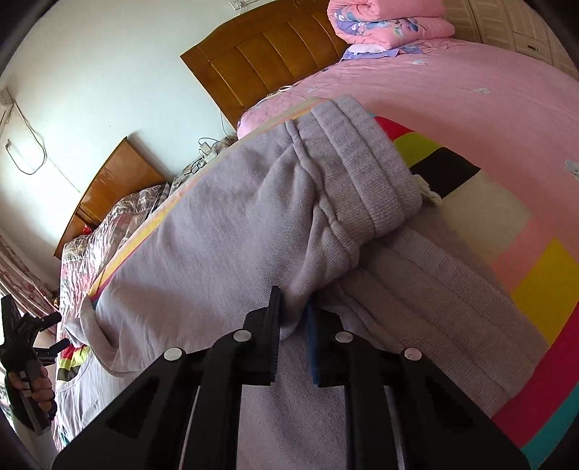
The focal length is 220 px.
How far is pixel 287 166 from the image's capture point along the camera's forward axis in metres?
0.13

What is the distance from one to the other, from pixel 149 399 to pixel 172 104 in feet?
5.17

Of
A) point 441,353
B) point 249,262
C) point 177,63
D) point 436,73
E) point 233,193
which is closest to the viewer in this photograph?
point 441,353

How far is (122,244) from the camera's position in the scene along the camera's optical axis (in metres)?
0.98

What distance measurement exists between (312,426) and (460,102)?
1.915 ft

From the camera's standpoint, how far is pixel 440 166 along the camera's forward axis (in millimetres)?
147

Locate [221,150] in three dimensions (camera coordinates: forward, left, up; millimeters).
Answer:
(1162, 398, 505)

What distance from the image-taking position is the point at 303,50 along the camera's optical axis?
97.4 centimetres

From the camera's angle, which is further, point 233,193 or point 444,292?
point 233,193

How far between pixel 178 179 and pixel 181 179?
9.0cm

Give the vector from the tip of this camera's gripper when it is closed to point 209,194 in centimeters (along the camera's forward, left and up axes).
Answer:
(4.2, 6.8, 7.3)

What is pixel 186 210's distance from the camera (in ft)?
0.60

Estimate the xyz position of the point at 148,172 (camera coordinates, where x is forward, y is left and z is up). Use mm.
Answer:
(1285, 1001, 466)

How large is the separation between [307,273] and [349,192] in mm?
48

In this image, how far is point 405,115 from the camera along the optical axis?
1.226 feet

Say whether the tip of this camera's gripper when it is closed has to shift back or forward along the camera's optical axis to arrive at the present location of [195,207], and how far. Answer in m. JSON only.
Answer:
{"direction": "forward", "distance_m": 0.047}

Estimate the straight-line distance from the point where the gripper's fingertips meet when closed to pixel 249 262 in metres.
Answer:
0.04

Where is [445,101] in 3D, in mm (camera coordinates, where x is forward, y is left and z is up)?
(343, -348, 311)

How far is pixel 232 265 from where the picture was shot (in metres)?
0.14

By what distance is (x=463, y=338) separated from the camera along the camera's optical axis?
0.07 metres

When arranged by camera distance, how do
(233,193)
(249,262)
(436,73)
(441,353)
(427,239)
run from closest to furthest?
(441,353), (427,239), (249,262), (233,193), (436,73)

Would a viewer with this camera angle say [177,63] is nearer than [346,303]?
No

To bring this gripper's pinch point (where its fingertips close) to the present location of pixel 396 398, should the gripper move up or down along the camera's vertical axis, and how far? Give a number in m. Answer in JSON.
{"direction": "down", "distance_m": 0.017}

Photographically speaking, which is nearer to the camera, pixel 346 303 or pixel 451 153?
pixel 346 303

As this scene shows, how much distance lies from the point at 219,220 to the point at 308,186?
7.5 cm

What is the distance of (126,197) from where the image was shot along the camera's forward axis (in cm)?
124.7

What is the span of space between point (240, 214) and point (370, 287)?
9.4 cm
